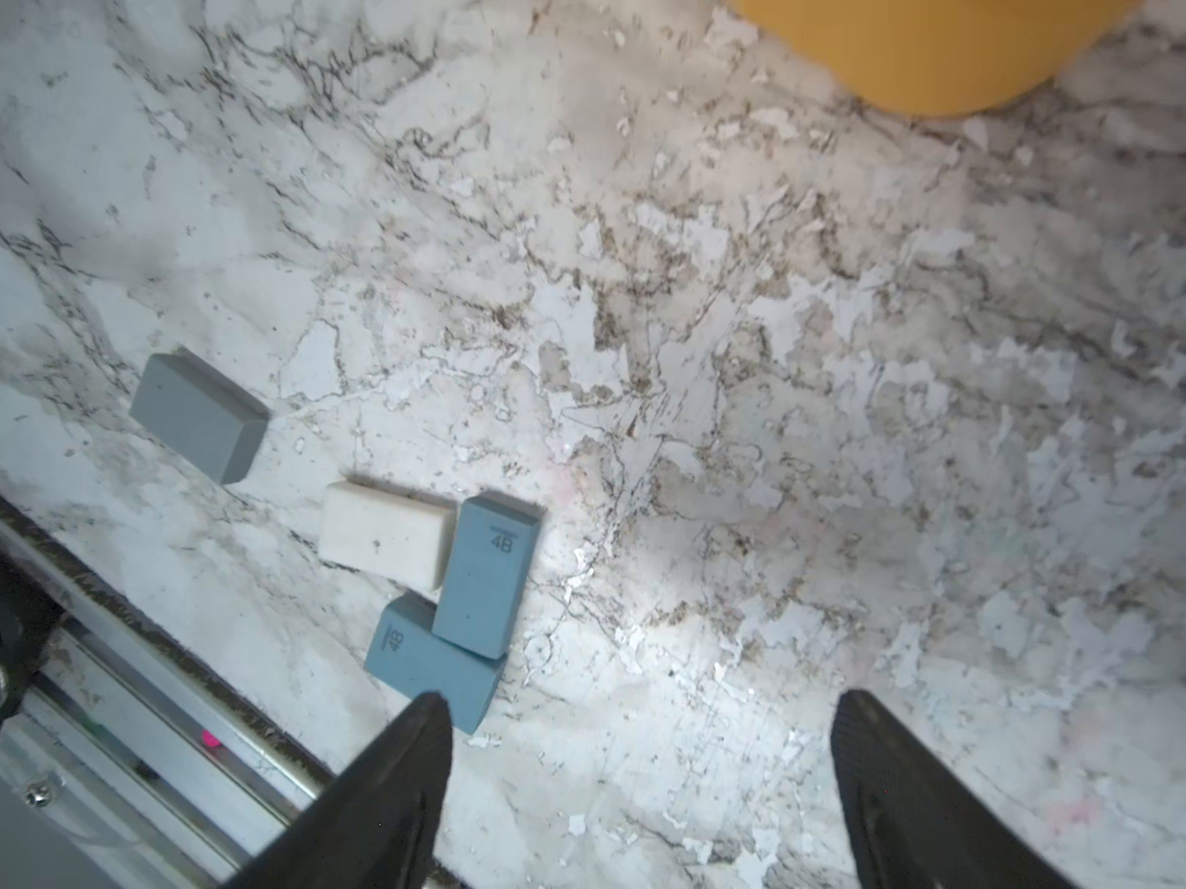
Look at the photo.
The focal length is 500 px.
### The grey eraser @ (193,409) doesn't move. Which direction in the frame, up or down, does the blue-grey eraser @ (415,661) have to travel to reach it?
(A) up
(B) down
A

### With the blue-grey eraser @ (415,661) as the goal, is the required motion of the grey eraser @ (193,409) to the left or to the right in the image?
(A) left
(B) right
B

